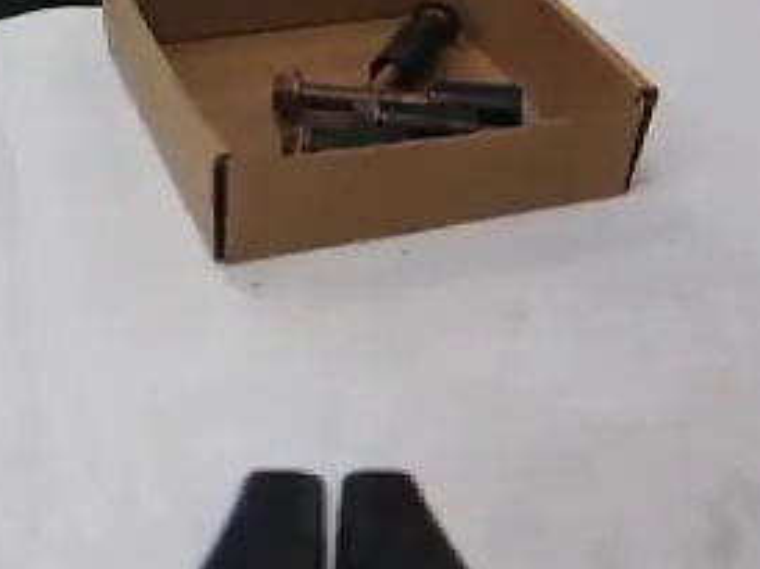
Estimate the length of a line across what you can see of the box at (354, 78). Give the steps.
Actual span ≈ 16.0 cm
Edges: (142, 114), (599, 37)
Apparent span = √((599 − 142)² + (114 − 37)²) = 463 px
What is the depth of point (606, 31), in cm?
57.2
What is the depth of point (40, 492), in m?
0.339
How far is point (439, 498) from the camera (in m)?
0.342
